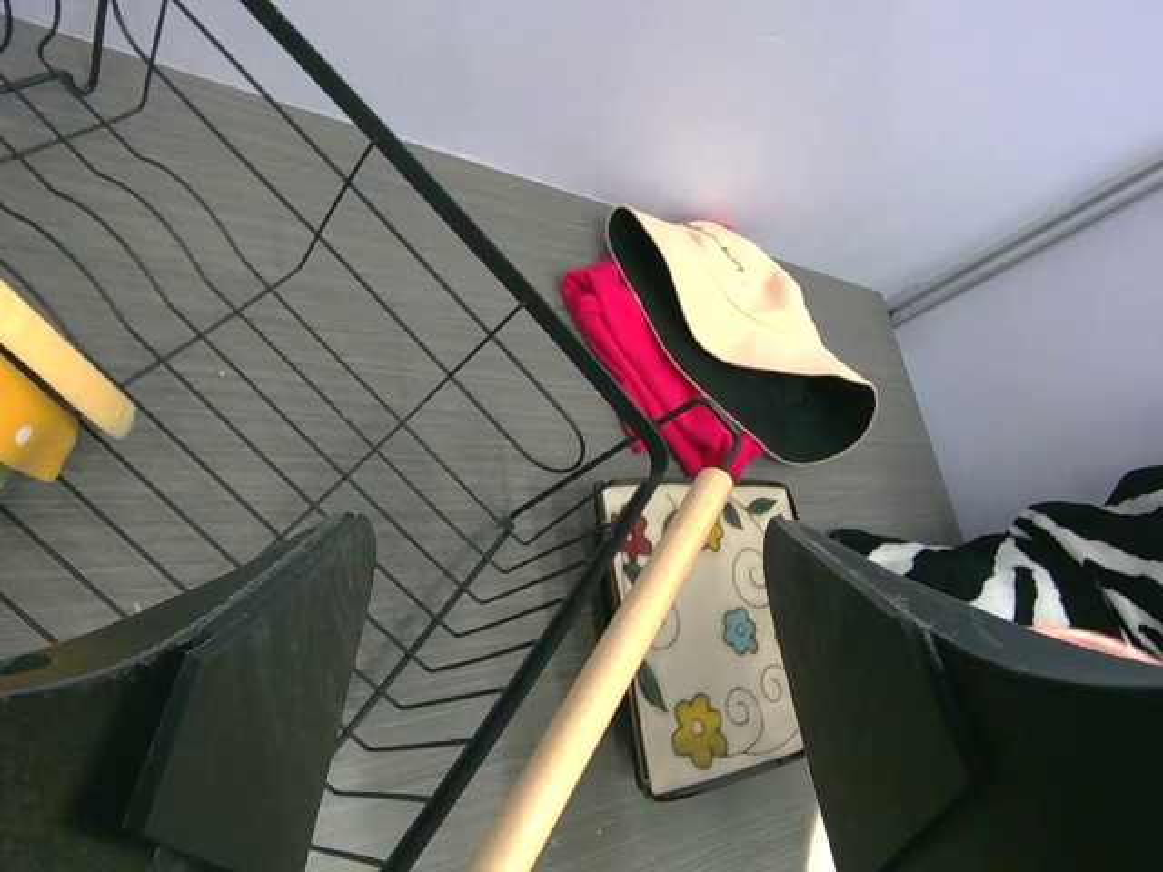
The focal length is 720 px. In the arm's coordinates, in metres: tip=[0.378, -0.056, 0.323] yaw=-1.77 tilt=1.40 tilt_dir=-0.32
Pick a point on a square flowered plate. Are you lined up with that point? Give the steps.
Square flowered plate: at (713, 716)
Where the gripper would land if lowered vertically: (257, 700)
Error right in the image ≈ 0.292 m
Error up in the image ≈ 0.005 m (measured parallel to the ground, though from here the point appears below the landing spot)
Image right, in the arm's axes = (cos(yaw), sin(yaw)) = (cos(-1.77), sin(-1.77)) = (-0.198, -0.980)
Image up, in the arm's axes = (-sin(yaw), cos(yaw)) = (0.980, -0.198)
Move = error right * image right + error up * image up = 0.292 * (-0.198, -0.980) + 0.005 * (0.980, -0.198) = (-0.053, -0.287) m
New position = tip + move = (0.378, -0.056) + (-0.053, -0.287) = (0.325, -0.343) m
Length of the move = sqrt((-0.053)^2 + (-0.287)^2) = 0.292 m
Lined up (within 0.02 m)? 0.292 >= 0.02, so no
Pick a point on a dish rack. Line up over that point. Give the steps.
Dish rack: at (324, 344)
Where the gripper would land if lowered vertically: (257, 700)
Error right in the image ≈ -0.003 m
Error up in the image ≈ 0.217 m
Image right, in the arm's axes = (cos(yaw), sin(yaw)) = (cos(-1.77), sin(-1.77)) = (-0.198, -0.980)
Image up, in the arm's axes = (-sin(yaw), cos(yaw)) = (0.980, -0.198)
Move = error right * image right + error up * image up = -0.003 * (-0.198, -0.980) + 0.217 * (0.980, -0.198) = (0.213, -0.040) m
New position = tip + move = (0.378, -0.056) + (0.213, -0.040) = (0.591, -0.096) m
Length of the move = sqrt(0.213^2 + (-0.040)^2) = 0.217 m
Lined up before moving (within 0.02 m)? 0.217 >= 0.02, so no
